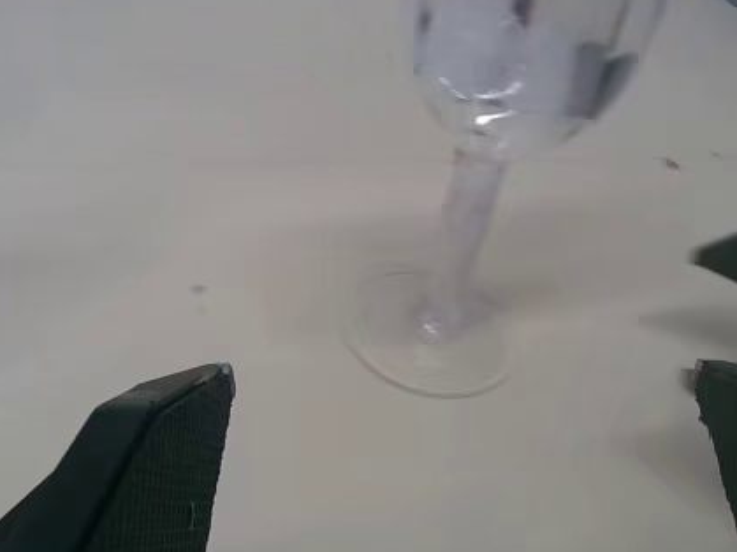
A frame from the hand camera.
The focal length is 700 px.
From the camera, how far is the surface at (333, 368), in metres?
approximately 0.254 m
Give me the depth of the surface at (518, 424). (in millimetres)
approximately 248 mm
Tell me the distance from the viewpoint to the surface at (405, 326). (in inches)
approximately 10.9 in
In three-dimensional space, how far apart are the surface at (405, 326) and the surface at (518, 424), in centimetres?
approximately 6.0 cm
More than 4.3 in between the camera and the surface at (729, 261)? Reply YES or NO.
YES
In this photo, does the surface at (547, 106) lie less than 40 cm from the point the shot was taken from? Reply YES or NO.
YES
